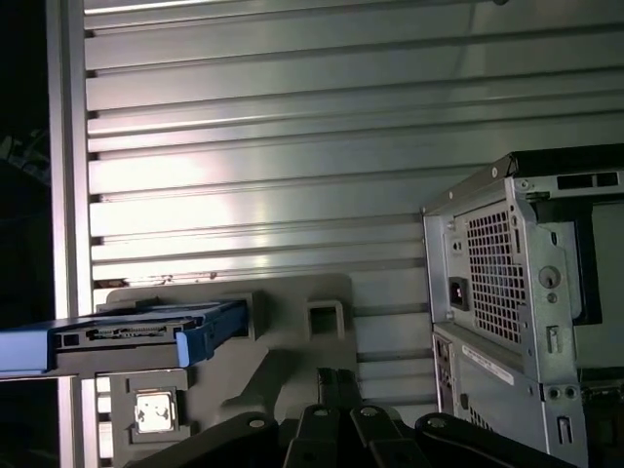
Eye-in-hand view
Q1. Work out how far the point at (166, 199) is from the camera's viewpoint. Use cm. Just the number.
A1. 35.1

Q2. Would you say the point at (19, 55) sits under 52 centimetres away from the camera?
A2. no

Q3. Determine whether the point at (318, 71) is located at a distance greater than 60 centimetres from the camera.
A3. no

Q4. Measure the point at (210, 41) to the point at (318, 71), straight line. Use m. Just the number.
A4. 0.106

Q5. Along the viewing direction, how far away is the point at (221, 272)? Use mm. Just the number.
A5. 346

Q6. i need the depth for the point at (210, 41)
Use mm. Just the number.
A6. 356

